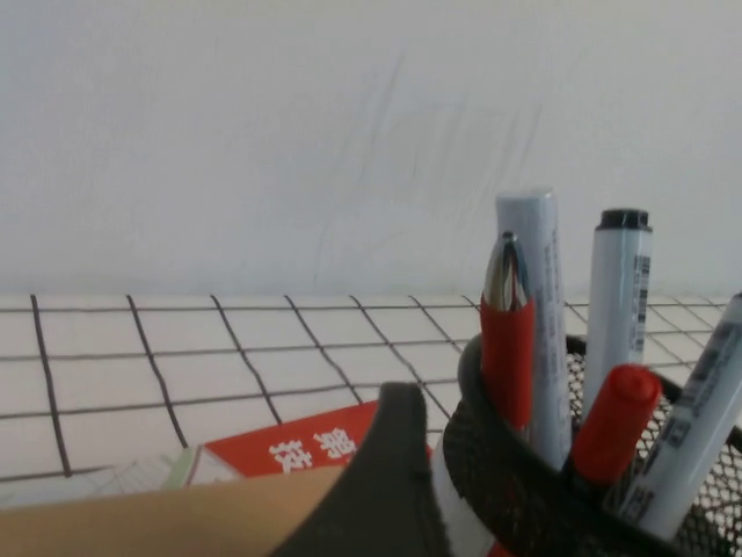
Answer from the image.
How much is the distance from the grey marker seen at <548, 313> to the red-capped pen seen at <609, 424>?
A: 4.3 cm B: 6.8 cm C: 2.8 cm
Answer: A: 4.3 cm
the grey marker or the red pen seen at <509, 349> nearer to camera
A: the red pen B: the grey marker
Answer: A: the red pen
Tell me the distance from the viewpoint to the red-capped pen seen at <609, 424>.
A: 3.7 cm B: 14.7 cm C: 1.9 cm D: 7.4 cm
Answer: B: 14.7 cm
